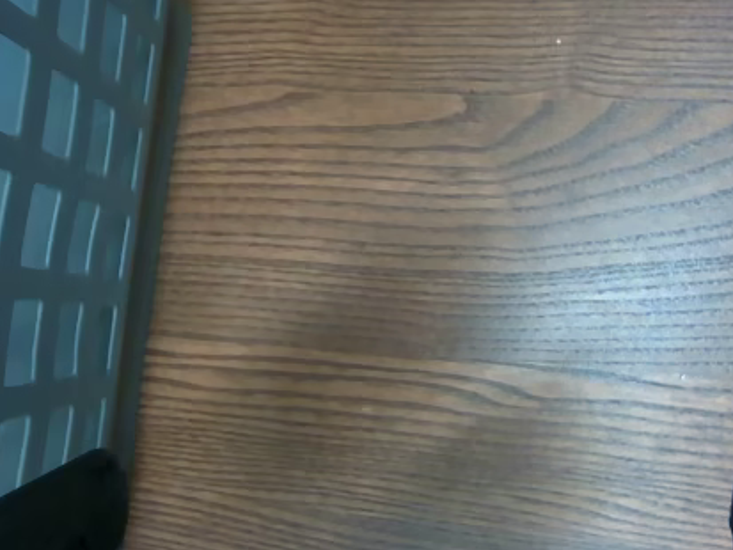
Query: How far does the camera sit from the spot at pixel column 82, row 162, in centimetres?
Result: 20.6
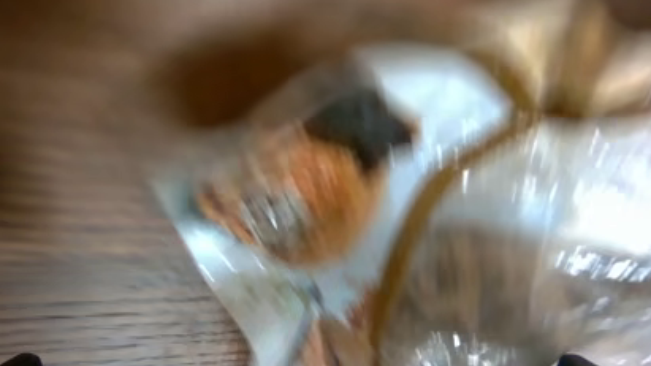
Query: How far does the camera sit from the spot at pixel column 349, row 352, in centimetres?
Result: 14.3
